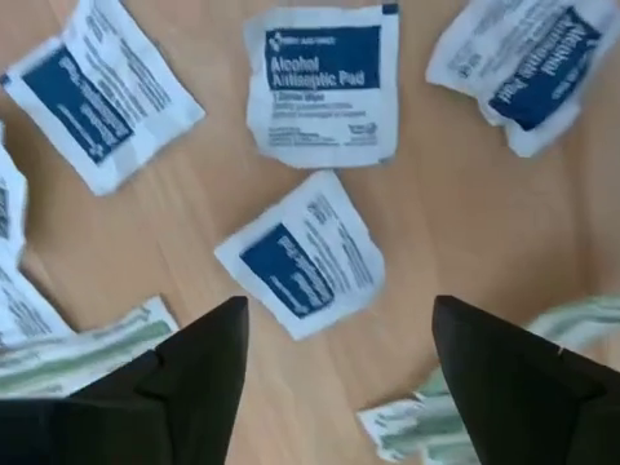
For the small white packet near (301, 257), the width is 0.047 m.
